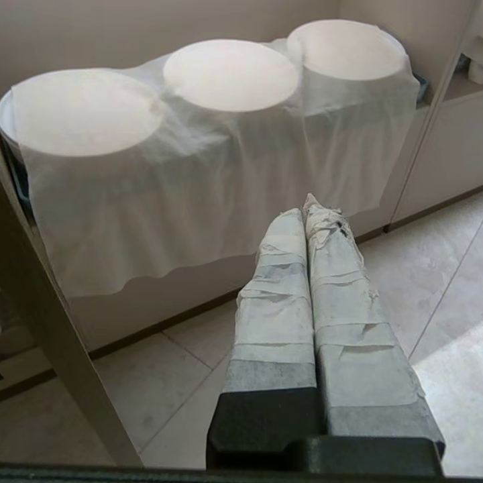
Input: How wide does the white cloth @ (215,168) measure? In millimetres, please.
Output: 443 mm
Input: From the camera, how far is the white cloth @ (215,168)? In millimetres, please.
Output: 741 mm
